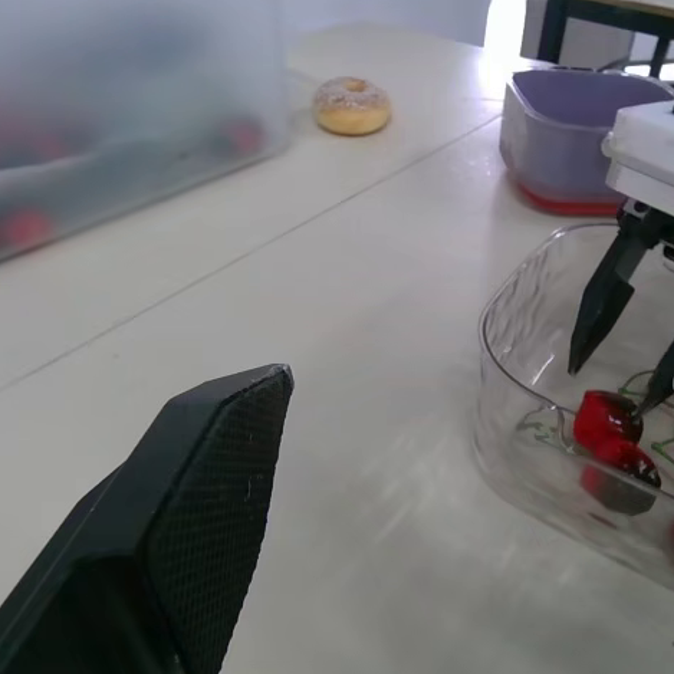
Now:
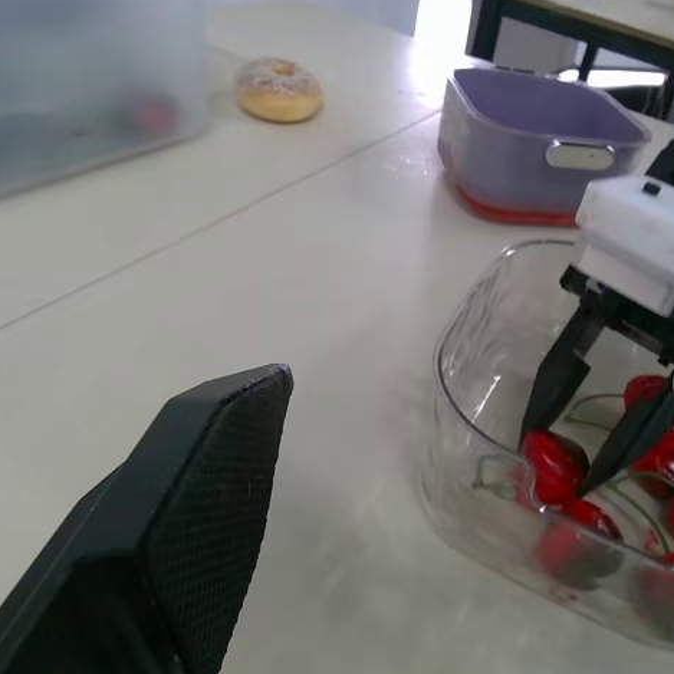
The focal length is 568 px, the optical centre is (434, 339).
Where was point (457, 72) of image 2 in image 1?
[516, 75]
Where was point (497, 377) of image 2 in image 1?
[553, 353]
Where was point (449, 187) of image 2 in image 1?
[510, 185]
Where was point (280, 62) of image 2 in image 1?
[352, 80]
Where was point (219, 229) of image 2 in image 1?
[300, 232]
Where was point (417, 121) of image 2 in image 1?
[481, 125]
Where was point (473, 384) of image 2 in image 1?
[529, 359]
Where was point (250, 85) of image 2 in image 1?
[326, 103]
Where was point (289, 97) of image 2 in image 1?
[361, 111]
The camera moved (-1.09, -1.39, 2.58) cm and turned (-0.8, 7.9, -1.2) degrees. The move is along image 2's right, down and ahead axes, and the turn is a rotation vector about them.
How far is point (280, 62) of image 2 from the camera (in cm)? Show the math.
In image 1: (352, 80)
Lens distortion: small
Corrected for the turn = (352, 80) rotated by (0.8, -7.9, 1.2) degrees = (275, 60)
Shift in x = 275 - 280 = -5 px, too small to triangulate
Estimated depth ≈ 52.6 cm
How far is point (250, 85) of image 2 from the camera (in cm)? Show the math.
In image 1: (326, 103)
Lens distortion: small
Corrected for the turn = (326, 103) rotated by (0.8, -7.9, 1.2) degrees = (247, 82)
Shift in x = 247 - 250 = -3 px, too small to triangulate
Estimated depth ≈ 49.6 cm
